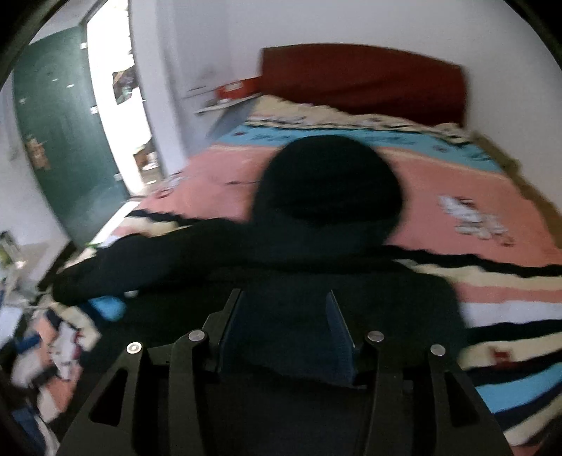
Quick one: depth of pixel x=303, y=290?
It's roughly 0.317 m from the lens.
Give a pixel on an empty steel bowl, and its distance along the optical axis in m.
I can't tell, because I don't see any empty steel bowl.
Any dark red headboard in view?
Yes.
